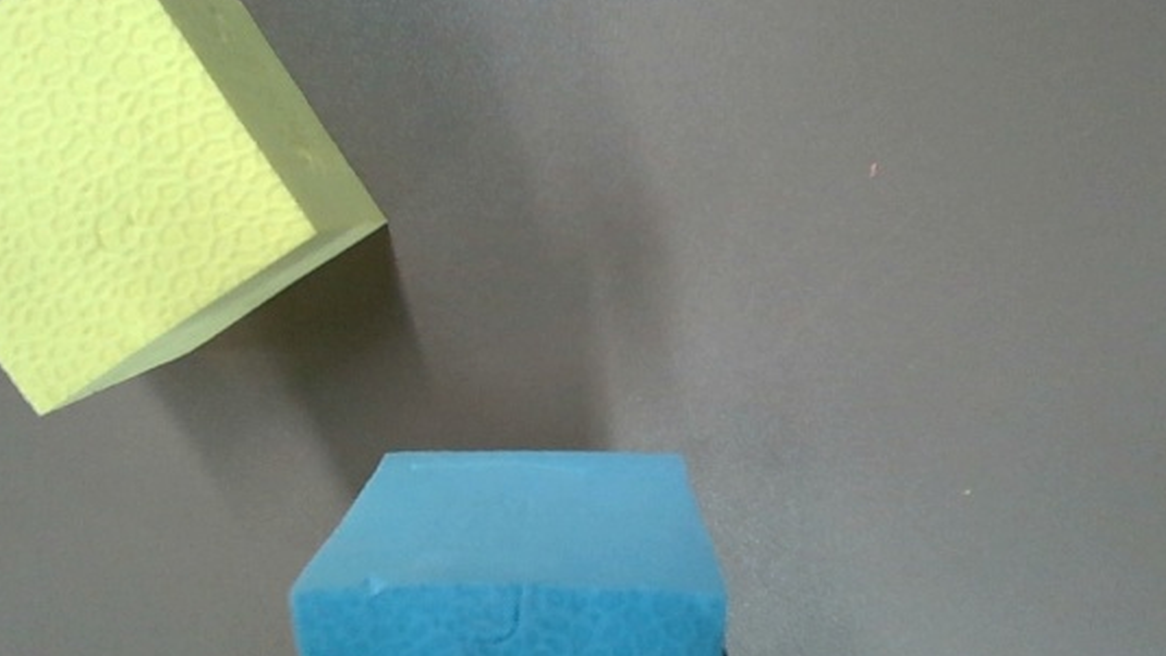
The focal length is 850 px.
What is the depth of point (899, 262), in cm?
21.2
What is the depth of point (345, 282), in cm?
20.8
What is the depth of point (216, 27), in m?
0.162
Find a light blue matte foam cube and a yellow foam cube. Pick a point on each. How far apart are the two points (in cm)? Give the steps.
Light blue matte foam cube: pixel (508, 615), depth ≈ 11.4 cm
Yellow foam cube: pixel (110, 175), depth ≈ 14.2 cm
Difference across the image ≈ 9.6 cm
Depth difference = 14.2 - 11.4 = 2.8 cm
Distance = sqrt(difference across the image^2 + depth difference^2) = sqrt(9.6^2 + 2.8^2) = 10.0 cm
